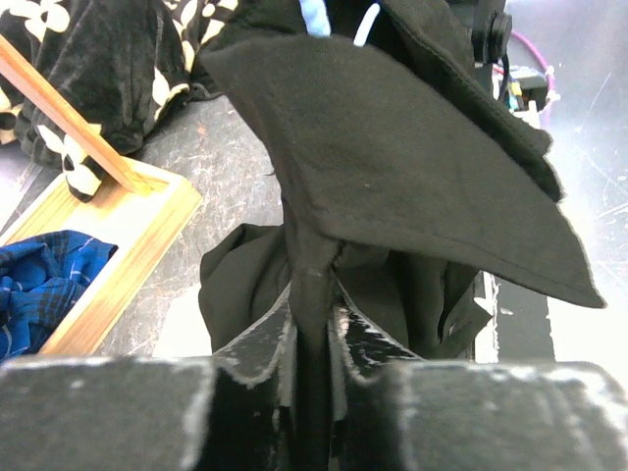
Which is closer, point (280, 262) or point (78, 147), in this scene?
point (280, 262)

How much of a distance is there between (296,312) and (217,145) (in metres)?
0.55

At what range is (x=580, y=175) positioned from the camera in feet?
1.34

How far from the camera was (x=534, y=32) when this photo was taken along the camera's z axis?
544mm

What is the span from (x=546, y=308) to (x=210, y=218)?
0.41 metres

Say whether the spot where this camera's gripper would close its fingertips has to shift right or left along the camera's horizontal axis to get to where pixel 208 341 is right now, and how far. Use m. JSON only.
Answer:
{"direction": "left", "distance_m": 0.117}

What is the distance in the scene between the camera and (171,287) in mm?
485

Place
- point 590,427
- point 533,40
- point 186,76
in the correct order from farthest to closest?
point 186,76 → point 533,40 → point 590,427

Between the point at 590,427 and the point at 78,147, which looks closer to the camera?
the point at 590,427

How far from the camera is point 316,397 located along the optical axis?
10.5cm

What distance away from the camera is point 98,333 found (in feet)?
1.52

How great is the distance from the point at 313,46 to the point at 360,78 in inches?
0.57

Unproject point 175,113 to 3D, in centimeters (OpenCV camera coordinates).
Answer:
(-26.1, -21.9, 68.7)

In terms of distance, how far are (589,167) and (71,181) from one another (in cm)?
67.7

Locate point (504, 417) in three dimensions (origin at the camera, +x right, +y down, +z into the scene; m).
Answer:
(0.015, 0.015, 0.031)

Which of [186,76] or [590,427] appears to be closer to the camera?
[590,427]

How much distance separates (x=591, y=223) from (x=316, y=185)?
1.287ft

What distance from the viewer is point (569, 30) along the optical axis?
527mm

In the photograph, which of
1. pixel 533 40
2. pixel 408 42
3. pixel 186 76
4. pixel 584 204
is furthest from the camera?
pixel 186 76

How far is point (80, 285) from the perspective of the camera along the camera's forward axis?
1.613 ft

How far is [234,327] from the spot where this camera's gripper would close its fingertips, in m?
0.25

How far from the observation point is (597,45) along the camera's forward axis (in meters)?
0.50

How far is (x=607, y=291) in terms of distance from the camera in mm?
342

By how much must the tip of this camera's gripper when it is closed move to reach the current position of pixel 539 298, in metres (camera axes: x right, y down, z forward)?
(0.207, 0.041, 0.206)

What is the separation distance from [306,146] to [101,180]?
57.4 cm

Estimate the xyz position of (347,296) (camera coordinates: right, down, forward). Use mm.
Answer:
(9, 19, 119)

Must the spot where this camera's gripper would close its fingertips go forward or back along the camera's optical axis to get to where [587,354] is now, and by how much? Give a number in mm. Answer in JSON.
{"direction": "forward", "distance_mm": 173}
